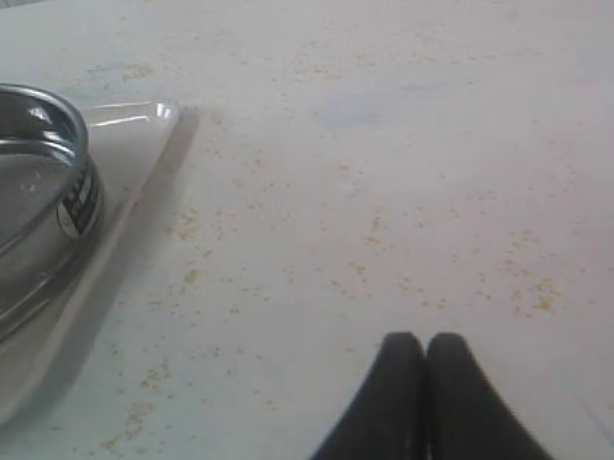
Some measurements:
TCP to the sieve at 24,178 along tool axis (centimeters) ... 32.0
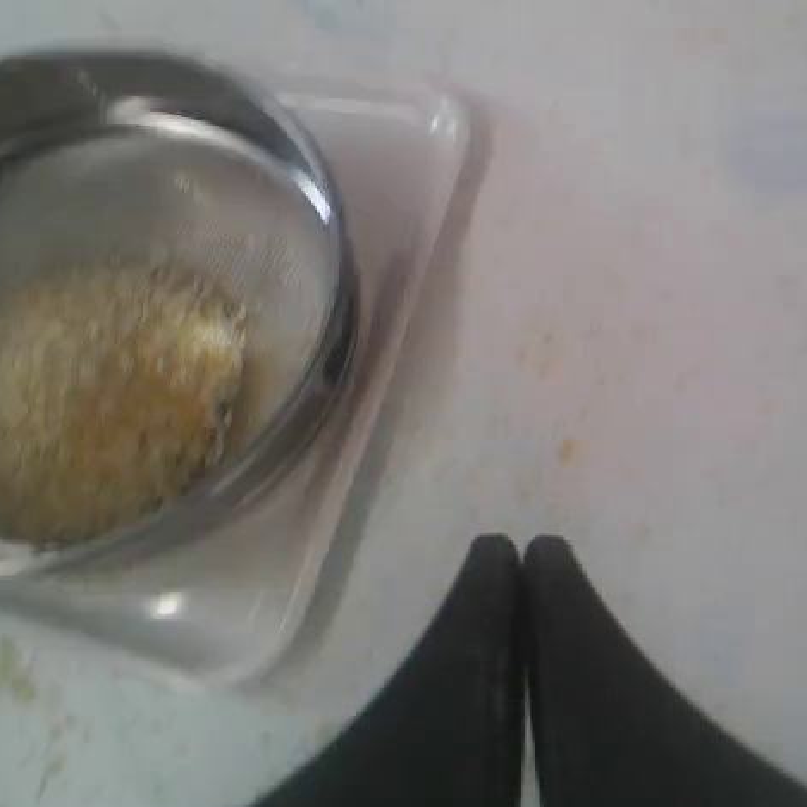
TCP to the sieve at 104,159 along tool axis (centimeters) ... 25.8
